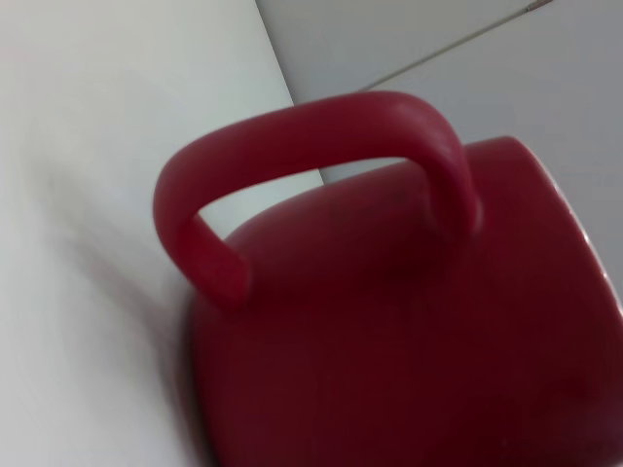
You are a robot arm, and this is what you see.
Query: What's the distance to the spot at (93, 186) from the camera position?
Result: 14.4 cm.
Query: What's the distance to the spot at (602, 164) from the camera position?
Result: 53.1 cm.
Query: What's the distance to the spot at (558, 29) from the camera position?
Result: 49.0 cm.
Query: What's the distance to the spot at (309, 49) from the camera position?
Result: 52.3 cm.
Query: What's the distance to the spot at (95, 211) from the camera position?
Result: 14.1 cm.
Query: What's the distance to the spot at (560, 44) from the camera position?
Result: 49.3 cm.
